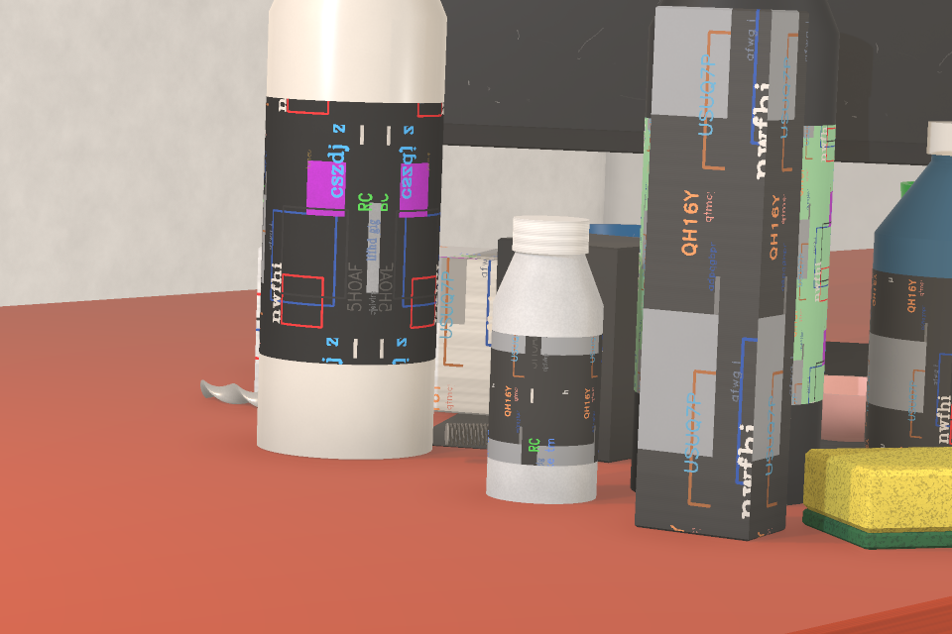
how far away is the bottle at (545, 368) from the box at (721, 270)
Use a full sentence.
From the box at (721, 270) to the bottle at (545, 368) it is 0.3 ft.
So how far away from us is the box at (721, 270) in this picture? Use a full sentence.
From the lens, the box at (721, 270) is about 3.7 ft away.
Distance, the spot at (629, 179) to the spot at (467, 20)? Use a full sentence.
As the crow flies, the spot at (629, 179) to the spot at (467, 20) is 12.2 ft.
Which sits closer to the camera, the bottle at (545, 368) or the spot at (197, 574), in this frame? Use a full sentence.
In the comparison between the bottle at (545, 368) and the spot at (197, 574), the closer to the camera is the spot at (197, 574).
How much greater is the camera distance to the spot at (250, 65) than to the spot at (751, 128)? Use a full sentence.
Along the optical axis, the spot at (250, 65) is offset behind the spot at (751, 128) by 11.5 ft.
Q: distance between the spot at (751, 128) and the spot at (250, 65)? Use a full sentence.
The vector from the spot at (751, 128) to the spot at (250, 65) has a length of 11.6 ft.
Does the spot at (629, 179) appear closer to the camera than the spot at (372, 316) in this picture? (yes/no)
no
